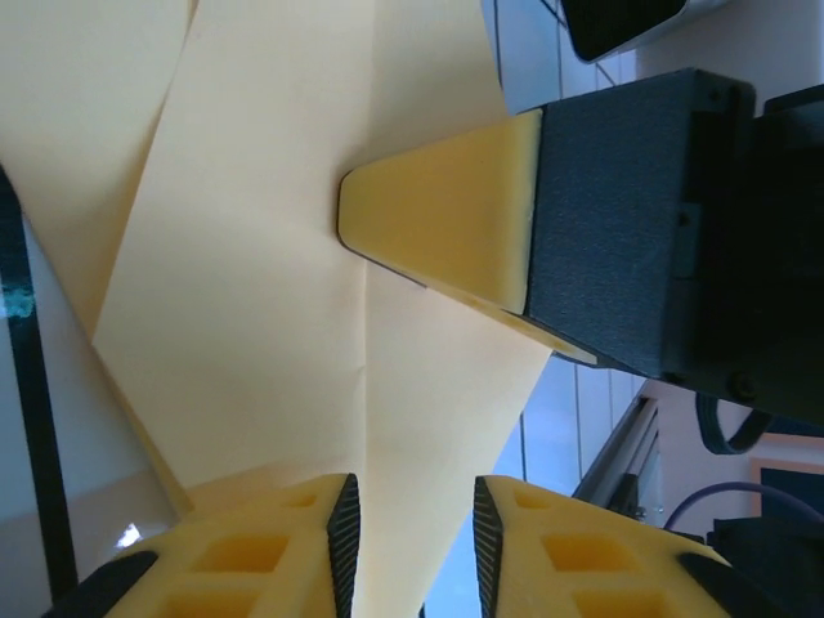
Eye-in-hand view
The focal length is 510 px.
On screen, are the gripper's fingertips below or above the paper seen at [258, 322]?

Below.

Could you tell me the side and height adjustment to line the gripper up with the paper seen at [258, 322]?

Left: 0.04 m; up: 0.02 m.

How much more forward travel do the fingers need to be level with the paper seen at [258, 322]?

0.03 m.

